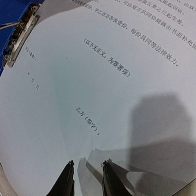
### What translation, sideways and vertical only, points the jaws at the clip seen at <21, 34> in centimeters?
The lateral and vertical move bringing the gripper in line with the clip seen at <21, 34> is 7.9 cm left and 9.5 cm up.

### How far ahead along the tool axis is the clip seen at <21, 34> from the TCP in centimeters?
In the pointing direction, the distance still to close between the jaws and the clip seen at <21, 34> is 10.0 cm.

